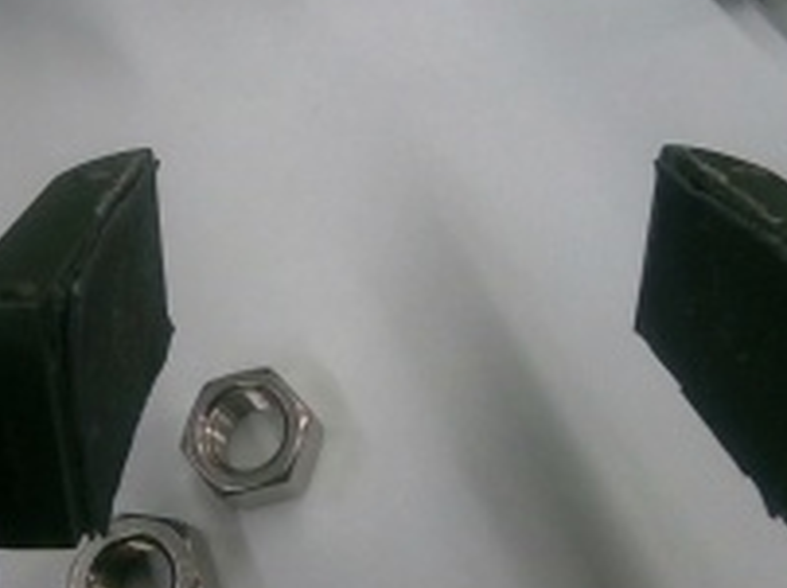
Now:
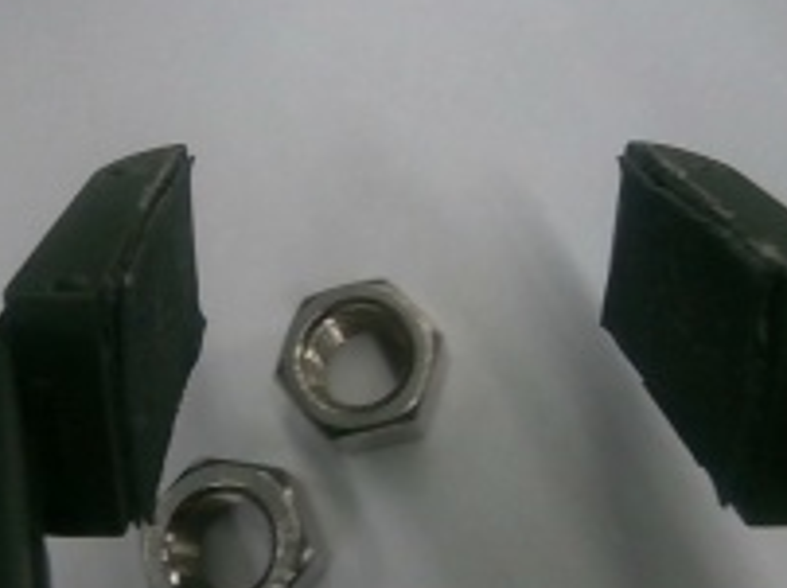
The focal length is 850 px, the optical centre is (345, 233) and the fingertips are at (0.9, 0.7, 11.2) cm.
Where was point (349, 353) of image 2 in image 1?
[242, 428]
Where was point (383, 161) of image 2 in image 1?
[280, 268]
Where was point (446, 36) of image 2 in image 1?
[336, 164]
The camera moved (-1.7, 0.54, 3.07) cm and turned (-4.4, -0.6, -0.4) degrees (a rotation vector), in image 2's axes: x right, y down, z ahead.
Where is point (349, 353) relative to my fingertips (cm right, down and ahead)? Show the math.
Same point in image 1: (242, 428)
Lens distortion: small
Corrected for the turn = (242, 428) rotated by (4.4, 0.6, 0.4) degrees = (251, 359)
Disparity in x = 251 − 349 = -98 px
Pixels from centre = 251 − 345 = -94 px
Depth = (focal length × move right − pixels from centre × move ahead) / disparity = (850 × (-1.7) − (-94) × 3.07) / (-98) = (-1445 − (-288.58)) / (-98) = -1156.42 / (-98) = 11.8 cm
Right of the camera = (x − centre x) × depth / focal length = (349 − 345) × 11.8 / 850 = 0.1 cm
Down from the camera = (y − centre y) × depth / focal length = (353 − 233) × 11.8 / 850 = 1.7 cm
Offset = (right, down, depth) − fingertips = (0.1, 1.7, 11.8) − (0.9, 0.7, 11.2) = (-0.8, 1.0, 0.6) cm
Between the fingers? maybe
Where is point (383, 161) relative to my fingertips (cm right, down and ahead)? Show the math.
Same point in image 1: (280, 268)
Lens distortion: small
Corrected for the turn = (280, 268) rotated by (4.4, 0.6, 0.4) degrees = (289, 202)
Disparity in x = 289 − 383 = -94 px
Pixels from centre = 289 − 345 = -56 px
Depth = (focal length × move right − pixels from centre × move ahead) / disparity = (850 × (-1.7) − (-56) × 3.07) / (-94) = (-1445 − (-171.92)) / (-94) = -1273.08 / (-94) = 13.5 cm
Right of the camera = (x − centre x) × depth / focal length = (383 − 345) × 13.5 / 850 = 0.6 cm
Down from the camera = (y − centre y) × depth / focal length = (161 − 233) × 13.5 / 850 = -1.1 cm
Offset = (right, down, depth) − fingertips = (0.6, -1.1, 13.5) − (0.9, 0.7, 11.2) = (-0.3, -1.8, 2.3) cm
Between the fingers? no
